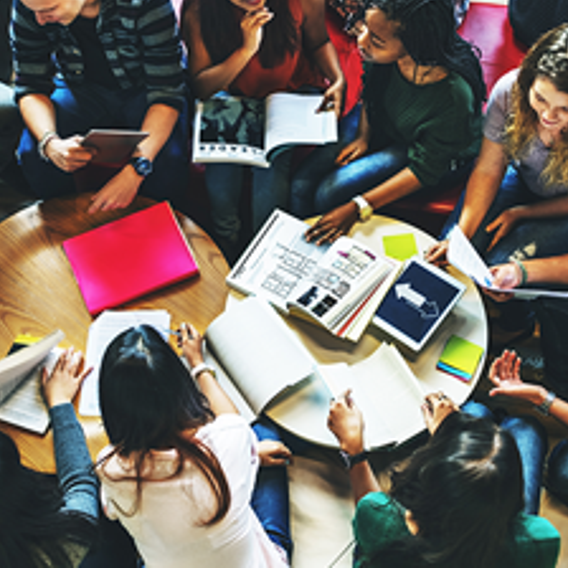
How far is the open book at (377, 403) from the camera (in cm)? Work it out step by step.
Opposite edges: (359, 361), (406, 440)
Real span: about 25.9 cm
Span in the image = sqrt((406 - 359)^2 + (440 - 361)^2) = 92 px
Focal length: about 680 px
Depth = focal length * real span / span in the image = 680 * 25.9 / 92 = 191.4 cm
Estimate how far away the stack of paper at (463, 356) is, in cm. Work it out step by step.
Opposite edges: (442, 350), (478, 367)
Real span: about 11.6 cm
Span in the image = sqrt((478 - 442)^2 + (367 - 350)^2) = 40 px
Depth = focal length * real span / span in the image = 680 * 11.6 / 40 = 197.2 cm
